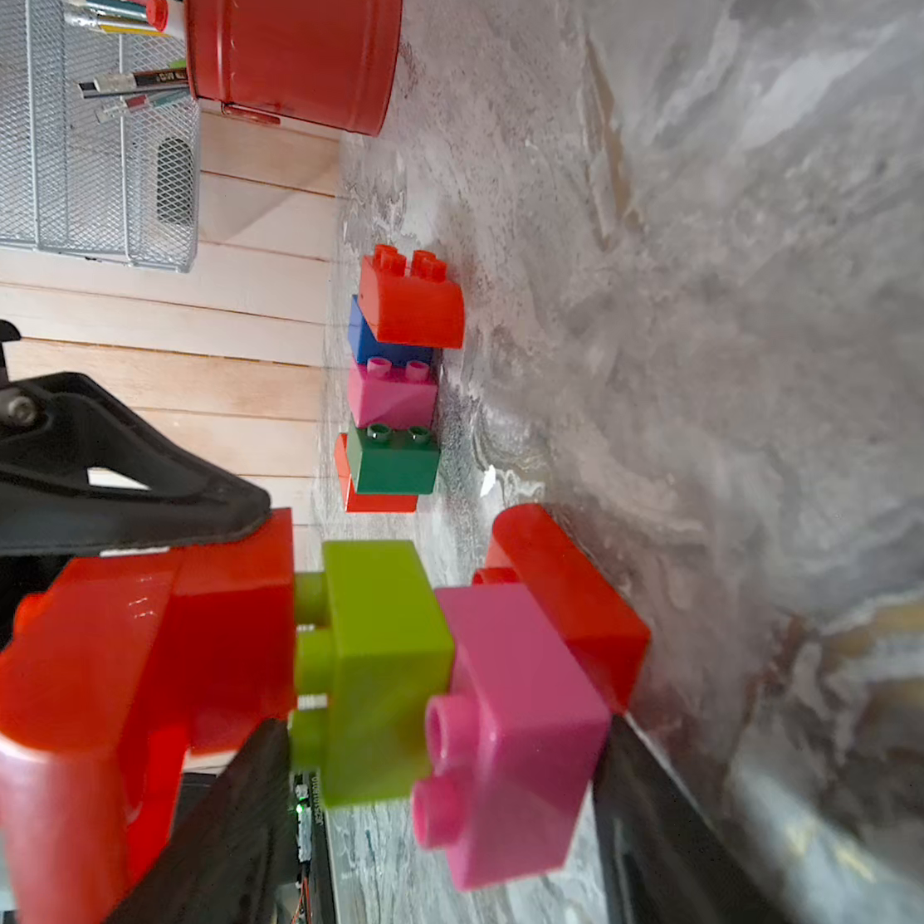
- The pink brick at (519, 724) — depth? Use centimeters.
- Roughly 7.8 centimeters
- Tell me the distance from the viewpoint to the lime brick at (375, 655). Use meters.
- Roughly 0.087 meters
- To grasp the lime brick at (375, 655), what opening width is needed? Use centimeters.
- Roughly 2.4 centimeters
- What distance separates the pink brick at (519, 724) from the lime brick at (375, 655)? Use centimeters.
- Roughly 2.4 centimeters
